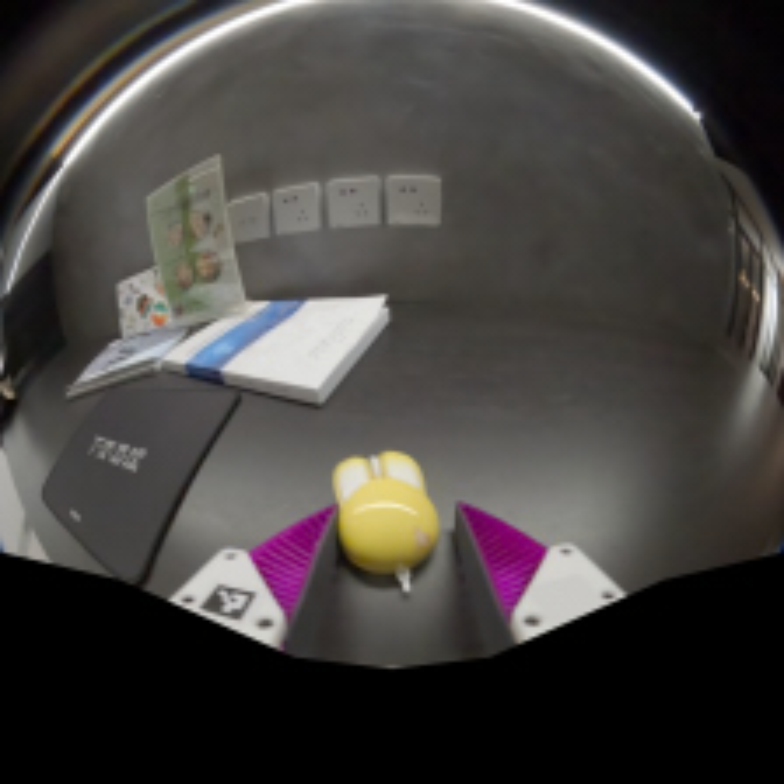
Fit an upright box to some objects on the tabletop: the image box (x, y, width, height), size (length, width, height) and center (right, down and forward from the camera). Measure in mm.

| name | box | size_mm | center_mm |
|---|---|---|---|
| yellow computer mouse | [332, 452, 109, 122] | [76, 55, 50] | [-5, 74, 178] |

